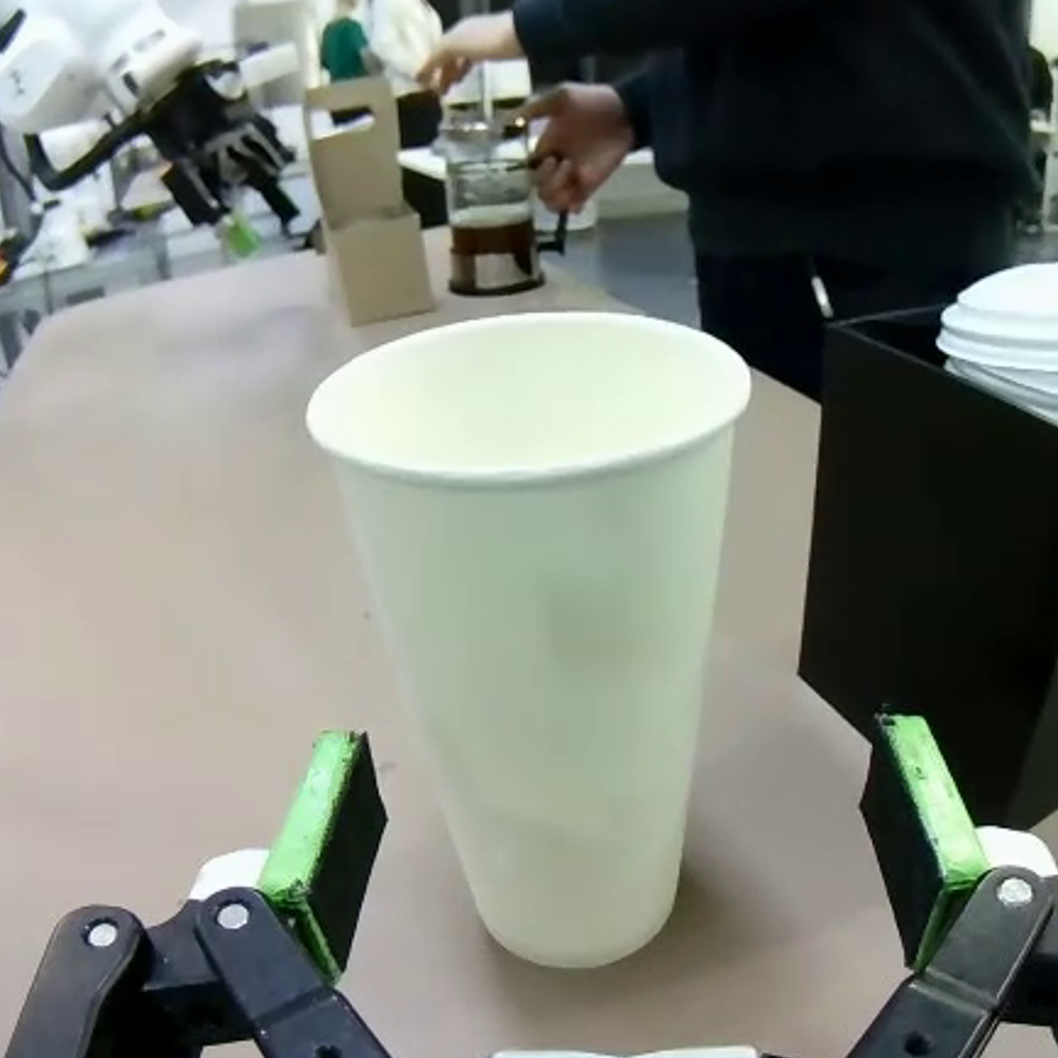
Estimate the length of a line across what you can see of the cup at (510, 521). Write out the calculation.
Real size ≈ 14.1 cm
Endpoints: (461, 862), (541, 313)
Apparent size = √((541 - 461)² + (862 - 313)²) = 555 px
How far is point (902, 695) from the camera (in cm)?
27.8
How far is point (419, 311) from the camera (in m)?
0.821
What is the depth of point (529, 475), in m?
0.140
